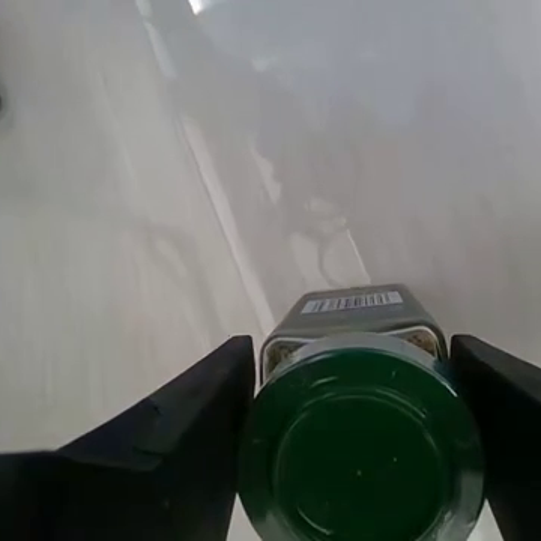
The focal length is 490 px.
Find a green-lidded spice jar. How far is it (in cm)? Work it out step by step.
Position in the image: (359, 457)
Opposite edges: (250, 413), (469, 413)
Apparent span = 469 - 250 = 219 px
Actual span ≈ 3.7 cm
Distance from the camera = focal length × actual span / apparent span = 490 × 3.7 / 219 = 8.3 cm
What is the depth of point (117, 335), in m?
0.227
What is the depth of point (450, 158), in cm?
20.5
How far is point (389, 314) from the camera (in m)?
0.112
